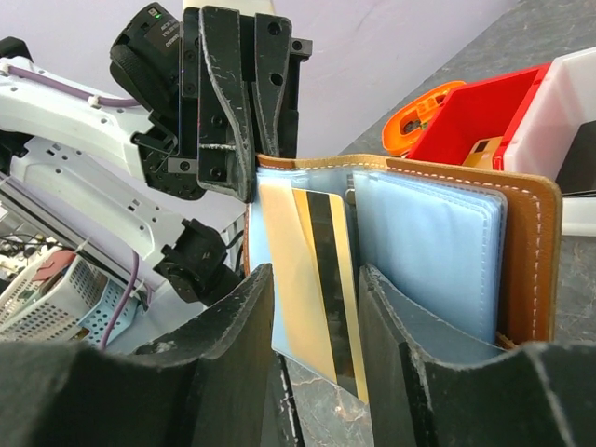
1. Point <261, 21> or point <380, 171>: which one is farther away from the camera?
Point <261, 21>.
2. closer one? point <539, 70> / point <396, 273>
Point <396, 273>.
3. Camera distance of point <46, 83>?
Approx. 39.3 cm.
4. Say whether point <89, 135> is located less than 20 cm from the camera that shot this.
No.
